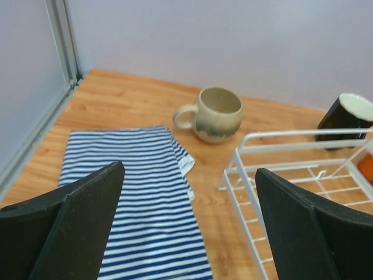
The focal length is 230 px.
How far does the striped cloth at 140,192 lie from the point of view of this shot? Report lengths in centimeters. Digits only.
35.7
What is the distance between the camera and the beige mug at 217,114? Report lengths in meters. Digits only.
0.396
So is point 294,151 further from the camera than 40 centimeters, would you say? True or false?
True.
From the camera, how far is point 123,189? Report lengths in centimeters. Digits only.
35.5
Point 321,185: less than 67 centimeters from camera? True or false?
True.
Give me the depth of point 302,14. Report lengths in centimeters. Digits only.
45.8
